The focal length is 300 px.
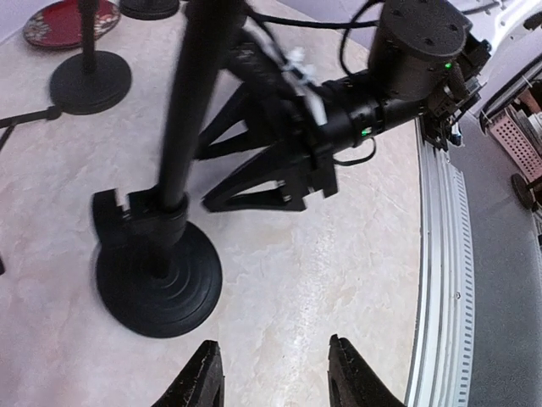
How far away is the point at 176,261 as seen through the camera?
244 millimetres

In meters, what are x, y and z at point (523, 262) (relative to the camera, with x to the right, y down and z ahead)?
(0.563, 0.130, 0.494)

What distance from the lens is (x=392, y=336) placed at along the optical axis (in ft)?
0.998

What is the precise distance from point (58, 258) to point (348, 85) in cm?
28.4

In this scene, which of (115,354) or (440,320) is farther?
(440,320)

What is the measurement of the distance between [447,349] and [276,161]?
344 mm

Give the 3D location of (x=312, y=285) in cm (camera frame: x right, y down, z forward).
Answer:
(4.1, 8.3, 29.9)

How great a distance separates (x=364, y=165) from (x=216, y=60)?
376 millimetres

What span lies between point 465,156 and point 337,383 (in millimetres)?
659

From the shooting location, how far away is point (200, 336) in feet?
0.777

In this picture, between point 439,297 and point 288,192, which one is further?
point 439,297

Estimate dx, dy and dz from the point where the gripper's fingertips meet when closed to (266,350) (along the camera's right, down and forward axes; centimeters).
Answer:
(-0.6, 8.3, 15.7)

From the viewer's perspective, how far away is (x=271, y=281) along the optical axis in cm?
28.5

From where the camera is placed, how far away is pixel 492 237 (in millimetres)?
476

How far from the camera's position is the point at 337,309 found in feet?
0.971

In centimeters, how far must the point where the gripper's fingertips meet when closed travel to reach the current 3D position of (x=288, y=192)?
14.2

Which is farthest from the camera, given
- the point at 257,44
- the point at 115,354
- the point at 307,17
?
the point at 307,17

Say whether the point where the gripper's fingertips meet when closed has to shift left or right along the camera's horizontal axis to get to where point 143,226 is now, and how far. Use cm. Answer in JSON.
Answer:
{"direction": "left", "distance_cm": 5.9}

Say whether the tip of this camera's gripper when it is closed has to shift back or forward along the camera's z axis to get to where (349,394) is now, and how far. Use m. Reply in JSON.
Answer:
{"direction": "back", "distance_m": 0.027}

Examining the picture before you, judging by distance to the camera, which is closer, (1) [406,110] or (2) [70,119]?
(1) [406,110]

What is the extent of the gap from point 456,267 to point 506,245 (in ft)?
0.737

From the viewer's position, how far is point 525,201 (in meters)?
0.614

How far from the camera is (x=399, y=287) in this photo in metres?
0.339

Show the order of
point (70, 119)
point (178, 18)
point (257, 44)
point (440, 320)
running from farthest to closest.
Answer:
point (178, 18)
point (440, 320)
point (70, 119)
point (257, 44)

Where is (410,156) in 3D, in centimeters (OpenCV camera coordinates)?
(23.8, -8.2, 47.5)

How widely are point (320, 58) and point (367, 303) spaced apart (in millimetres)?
436

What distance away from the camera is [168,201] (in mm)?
120
